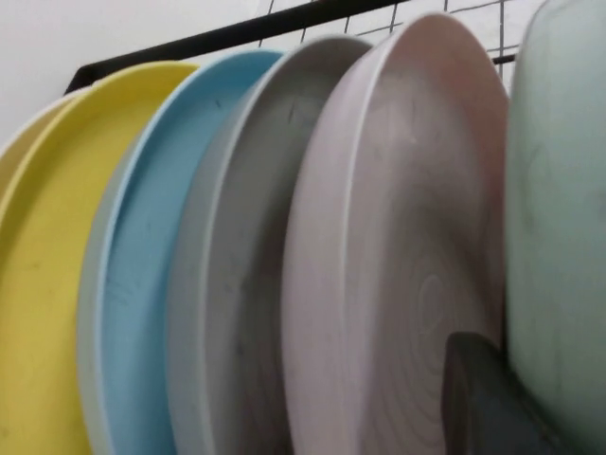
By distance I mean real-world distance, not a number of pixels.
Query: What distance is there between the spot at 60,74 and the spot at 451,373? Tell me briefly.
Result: Looks like 0.341 m.
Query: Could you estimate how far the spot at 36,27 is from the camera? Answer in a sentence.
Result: I'd say 0.353 m.
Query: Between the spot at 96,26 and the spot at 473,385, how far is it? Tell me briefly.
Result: roughly 0.383 m
